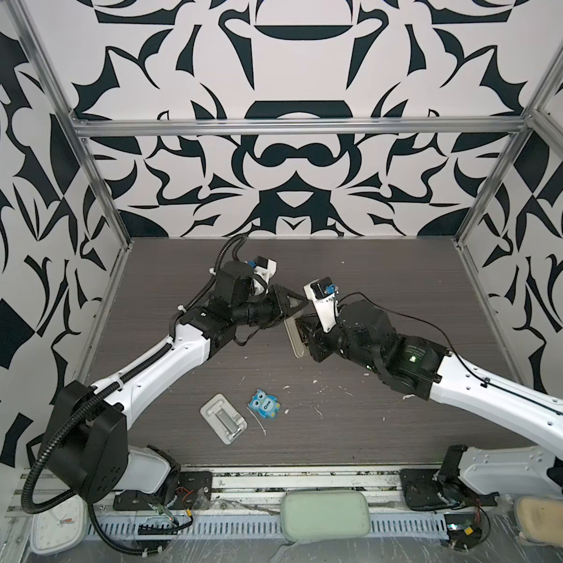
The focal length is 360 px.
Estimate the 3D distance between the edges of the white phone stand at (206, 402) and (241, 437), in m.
0.12
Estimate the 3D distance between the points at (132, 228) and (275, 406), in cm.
80.0
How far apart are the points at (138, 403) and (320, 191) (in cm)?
85.0
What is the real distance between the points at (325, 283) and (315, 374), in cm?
38.7
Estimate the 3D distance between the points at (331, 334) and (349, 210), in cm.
66.4
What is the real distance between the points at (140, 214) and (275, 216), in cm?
45.4
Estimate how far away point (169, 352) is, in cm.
52.4
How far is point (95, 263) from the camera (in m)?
1.10
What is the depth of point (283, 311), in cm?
68.2
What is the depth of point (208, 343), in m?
0.57
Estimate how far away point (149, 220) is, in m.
1.22
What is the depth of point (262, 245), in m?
1.25
